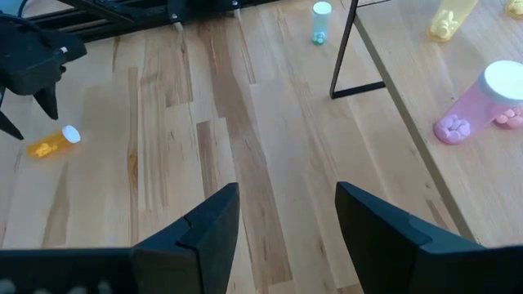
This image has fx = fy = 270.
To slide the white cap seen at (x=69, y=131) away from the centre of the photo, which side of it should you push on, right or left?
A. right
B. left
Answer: A. right
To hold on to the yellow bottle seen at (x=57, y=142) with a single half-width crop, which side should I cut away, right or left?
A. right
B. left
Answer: A. right
